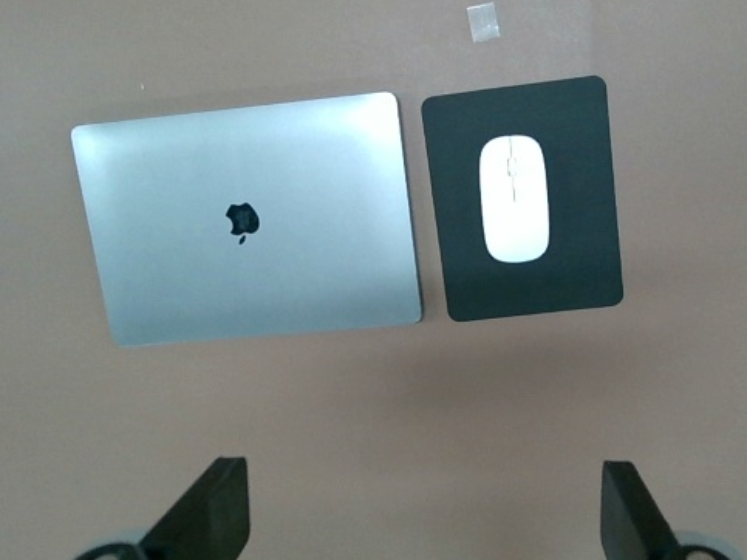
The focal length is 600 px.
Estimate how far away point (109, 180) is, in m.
0.552
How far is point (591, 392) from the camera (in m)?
0.576
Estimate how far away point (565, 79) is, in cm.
52.4
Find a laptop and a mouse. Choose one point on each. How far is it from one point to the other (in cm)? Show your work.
Laptop: pixel (245, 221), depth: about 55.2 cm
Mouse: pixel (512, 160), depth: about 53.9 cm
Gap in the image plane: about 25.1 cm
Depth gap = 55.2 - 53.9 = 1.3 cm
Distance = sqrt(gap in the image plane^2 + depth gap^2) = sqrt(25.1^2 + 1.3^2) = 25.1 cm
